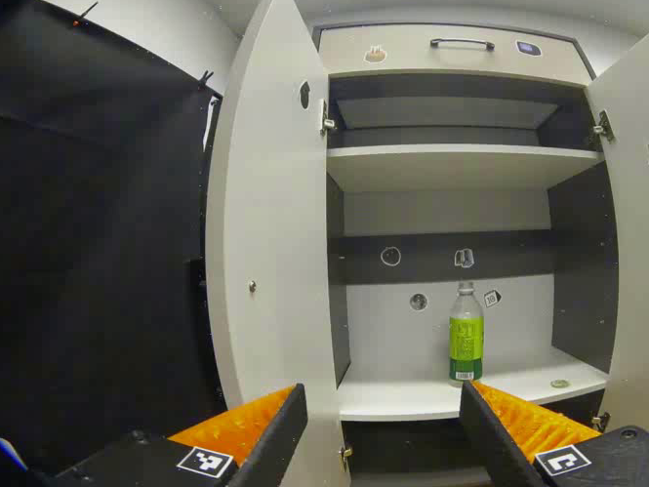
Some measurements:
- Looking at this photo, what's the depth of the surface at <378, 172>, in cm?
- Approx. 53.6 cm
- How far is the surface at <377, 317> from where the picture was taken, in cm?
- Approx. 69.4 cm
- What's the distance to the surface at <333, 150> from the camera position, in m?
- Approx. 0.458 m
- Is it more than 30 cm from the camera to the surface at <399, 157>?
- Yep
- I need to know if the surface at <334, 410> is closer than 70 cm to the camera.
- Yep
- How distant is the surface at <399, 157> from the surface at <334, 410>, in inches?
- Approx. 17.9 in
